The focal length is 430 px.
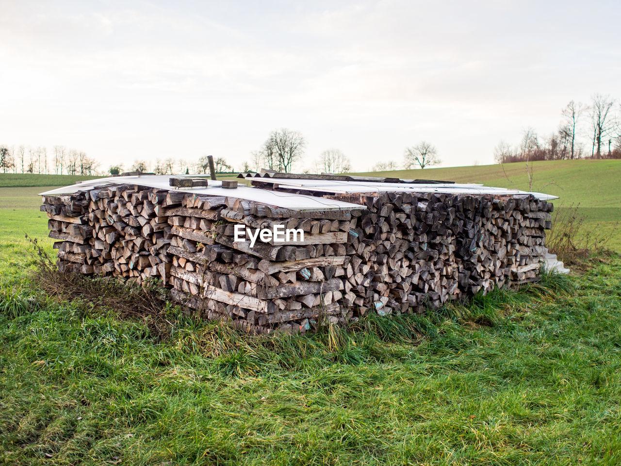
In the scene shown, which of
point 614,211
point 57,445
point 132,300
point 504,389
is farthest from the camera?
point 614,211

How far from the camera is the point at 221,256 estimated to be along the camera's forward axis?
4.36 m

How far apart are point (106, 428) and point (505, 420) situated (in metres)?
2.82

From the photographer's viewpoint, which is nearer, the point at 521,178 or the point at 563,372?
the point at 563,372

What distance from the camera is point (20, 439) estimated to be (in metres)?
2.80

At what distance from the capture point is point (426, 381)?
365cm

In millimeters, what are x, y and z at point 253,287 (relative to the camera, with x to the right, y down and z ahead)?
(-557, 524, 4125)

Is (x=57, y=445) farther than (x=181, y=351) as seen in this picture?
No

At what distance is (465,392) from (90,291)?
4842mm

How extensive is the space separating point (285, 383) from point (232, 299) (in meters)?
1.16

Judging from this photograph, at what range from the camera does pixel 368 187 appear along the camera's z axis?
5.84 m

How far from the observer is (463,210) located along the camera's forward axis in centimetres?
607

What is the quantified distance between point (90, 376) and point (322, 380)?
1961mm

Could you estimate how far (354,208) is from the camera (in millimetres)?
4551

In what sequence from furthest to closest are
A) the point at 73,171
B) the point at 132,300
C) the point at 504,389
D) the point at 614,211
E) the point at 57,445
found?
the point at 73,171 > the point at 614,211 > the point at 132,300 > the point at 504,389 > the point at 57,445

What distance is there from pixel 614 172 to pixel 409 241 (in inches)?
1135

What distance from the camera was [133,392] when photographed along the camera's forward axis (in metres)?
3.31

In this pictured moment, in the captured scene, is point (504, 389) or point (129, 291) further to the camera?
point (129, 291)

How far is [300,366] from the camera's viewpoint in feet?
12.4

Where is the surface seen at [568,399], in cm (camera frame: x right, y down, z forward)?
(210, 135, 347)

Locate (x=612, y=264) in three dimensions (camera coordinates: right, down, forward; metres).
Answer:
(6.87, 0.71, 9.66)

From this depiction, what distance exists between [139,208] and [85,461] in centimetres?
339

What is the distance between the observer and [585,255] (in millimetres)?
10367
